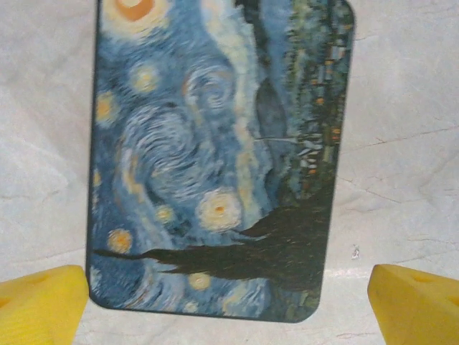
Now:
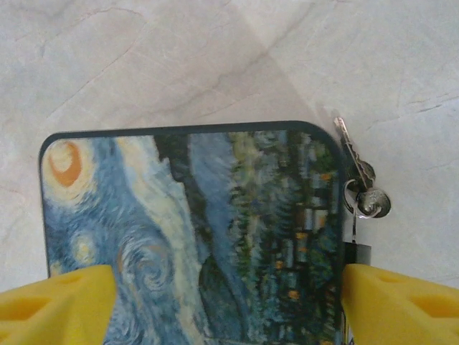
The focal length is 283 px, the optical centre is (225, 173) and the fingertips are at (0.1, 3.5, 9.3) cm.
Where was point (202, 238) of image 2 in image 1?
[262, 65]
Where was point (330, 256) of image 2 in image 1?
[344, 76]
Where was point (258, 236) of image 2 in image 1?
[302, 63]
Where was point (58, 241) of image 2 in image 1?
[113, 72]
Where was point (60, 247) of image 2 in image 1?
[115, 77]
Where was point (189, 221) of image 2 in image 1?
[254, 52]
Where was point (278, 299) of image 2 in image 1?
[311, 105]
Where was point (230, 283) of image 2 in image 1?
[279, 96]
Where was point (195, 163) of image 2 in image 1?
[264, 10]
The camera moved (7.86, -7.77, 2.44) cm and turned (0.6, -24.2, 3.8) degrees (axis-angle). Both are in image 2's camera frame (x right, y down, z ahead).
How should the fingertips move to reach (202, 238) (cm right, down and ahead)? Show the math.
Same point in image 1: (262, 65)
Lens distortion: small
Corrected for the turn = (262, 65) rotated by (-0.6, 24.2, -3.8) degrees = (390, 45)
Parallax in y = 45 − 238 = -193 px
Pixels from centre = 45 − 173 = -128 px
Depth = (focal length × move down − pixels from centre × move ahead) / parallax = (283 × (-7.77) − (-128) × 2.44) / (-193) = (-2198.91 − (-312.32)) / (-193) = -1886.59 / (-193) = 9.8 cm
Right of the camera = (x − centre x) × depth / focal length = (202 − 225) × 9.8 / 283 = -0.8 cm
Down from the camera = (y − centre y) × depth / focal length = (238 − 173) × 9.8 / 283 = 2.3 cm
From the fingertips = (right, down, depth) − fingertips = (-0.8, 2.3, 9.8) − (0.1, 3.5, 9.3) = (-0.9, -1.2, 0.5) cm
Would the fingertips close on that exact spot? maybe
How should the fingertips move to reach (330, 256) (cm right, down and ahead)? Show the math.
Same point in image 1: (344, 76)
Lens distortion: small
Corrected for the turn = (344, 76) rotated by (-0.6, 24.2, -3.8) degrees = (517, 32)
Parallax in y = 32 − 256 = -224 px
Pixels from centre = 32 − 173 = -141 px
Depth = (focal length × move down − pixels from centre × move ahead) / parallax = (283 × (-7.77) − (-141) × 2.44) / (-224) = (-2198.91 − (-344.04)) / (-224) = -1854.87 / (-224) = 8.3 cm
Right of the camera = (x − centre x) × depth / focal length = (330 − 225) × 8.3 / 283 = 3.1 cm
Down from the camera = (y − centre y) × depth / focal length = (256 − 173) × 8.3 / 283 = 2.4 cm
From the fingertips = (right, down, depth) − fingertips = (3.1, 2.4, 8.3) − (0.1, 3.5, 9.3) = (3.0, -1.1, -1.0) cm
Would the fingertips close on that exact spot? maybe
